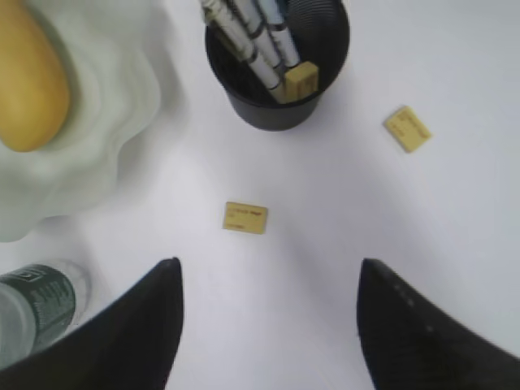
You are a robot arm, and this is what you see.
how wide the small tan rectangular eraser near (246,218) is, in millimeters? 20 mm
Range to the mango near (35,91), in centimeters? That's 27.8 cm.
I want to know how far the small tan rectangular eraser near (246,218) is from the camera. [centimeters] Its depth is about 31.2 cm.
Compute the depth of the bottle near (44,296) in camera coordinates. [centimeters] 25.5 cm.
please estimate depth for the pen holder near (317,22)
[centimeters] I'd estimate 25.7 cm.
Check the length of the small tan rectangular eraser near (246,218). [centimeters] around 3.2 cm
